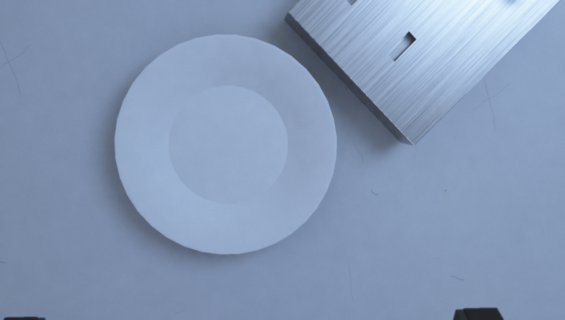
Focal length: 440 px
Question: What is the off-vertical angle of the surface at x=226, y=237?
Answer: Roughly 61°.

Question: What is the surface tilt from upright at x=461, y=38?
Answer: Roughly 90°.

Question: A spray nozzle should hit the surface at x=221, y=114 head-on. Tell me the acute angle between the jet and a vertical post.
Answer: Roughly 0°.

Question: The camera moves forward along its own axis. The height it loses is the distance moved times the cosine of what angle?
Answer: Roughly 9°.

